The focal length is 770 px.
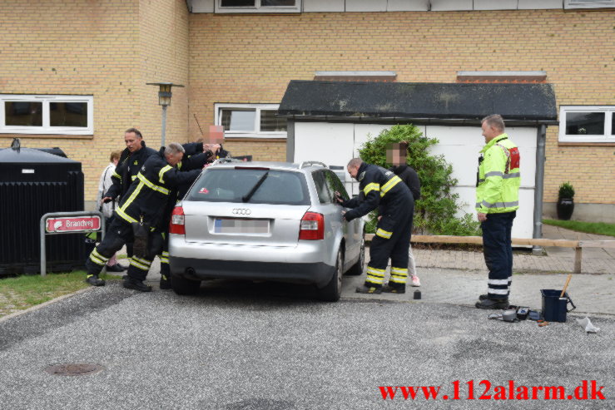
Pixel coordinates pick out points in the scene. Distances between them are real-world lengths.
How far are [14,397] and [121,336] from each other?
166cm

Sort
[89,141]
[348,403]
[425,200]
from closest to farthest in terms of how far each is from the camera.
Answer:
[348,403], [425,200], [89,141]

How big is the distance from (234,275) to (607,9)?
43.3 feet

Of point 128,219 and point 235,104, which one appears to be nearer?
point 128,219

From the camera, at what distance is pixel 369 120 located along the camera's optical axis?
535 inches

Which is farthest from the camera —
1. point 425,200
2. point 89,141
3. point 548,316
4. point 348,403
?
point 89,141

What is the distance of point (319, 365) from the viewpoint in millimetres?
5816

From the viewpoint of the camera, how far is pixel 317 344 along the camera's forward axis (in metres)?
6.45

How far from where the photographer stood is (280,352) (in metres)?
6.18

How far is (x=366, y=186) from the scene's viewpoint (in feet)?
28.8

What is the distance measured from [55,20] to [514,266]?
10.5 m

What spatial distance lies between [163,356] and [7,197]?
4336 millimetres

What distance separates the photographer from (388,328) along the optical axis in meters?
7.17

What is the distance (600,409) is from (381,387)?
142cm

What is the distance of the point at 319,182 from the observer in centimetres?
871

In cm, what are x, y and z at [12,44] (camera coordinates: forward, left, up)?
(1598, 615, 334)

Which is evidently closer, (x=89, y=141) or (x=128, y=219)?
(x=128, y=219)

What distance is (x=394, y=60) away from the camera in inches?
717

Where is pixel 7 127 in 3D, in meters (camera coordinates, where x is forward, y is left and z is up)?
(16.44, 6.43, 1.66)

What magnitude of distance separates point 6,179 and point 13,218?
48cm

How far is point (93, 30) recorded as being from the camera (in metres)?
15.8

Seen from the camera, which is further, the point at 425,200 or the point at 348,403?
the point at 425,200

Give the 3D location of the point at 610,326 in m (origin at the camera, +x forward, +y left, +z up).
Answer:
(7.46, -2.94, -1.18)
